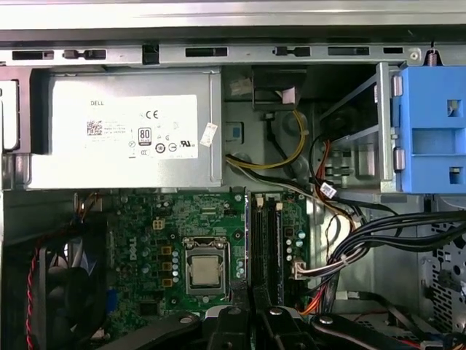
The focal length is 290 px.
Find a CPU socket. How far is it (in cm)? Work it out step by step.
Pixel: (206, 253)
Endpoints: (206, 237), (206, 294)
Size in pixels = 294 − 237 = 57 px
Physical size ≈ 6.5 cm
Depth = focal length × physical size ÷ size in pixels = 290 × 6.5 ÷ 57 = 33.1 cm
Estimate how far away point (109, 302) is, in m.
0.319
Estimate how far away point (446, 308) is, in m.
0.316
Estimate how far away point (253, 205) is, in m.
0.327
